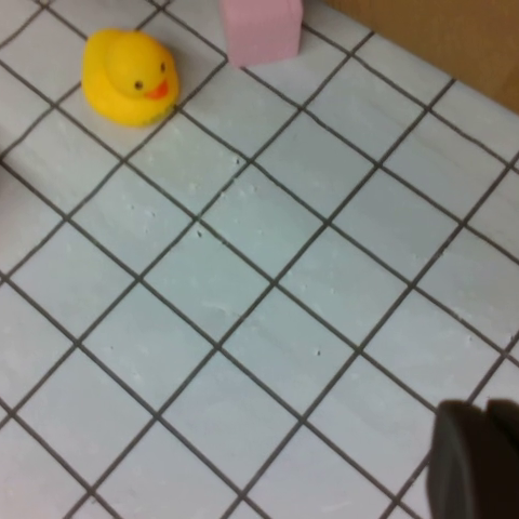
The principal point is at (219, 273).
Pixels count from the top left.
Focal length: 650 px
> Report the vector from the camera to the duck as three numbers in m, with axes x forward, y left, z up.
(0.294, 0.040, 0.091)
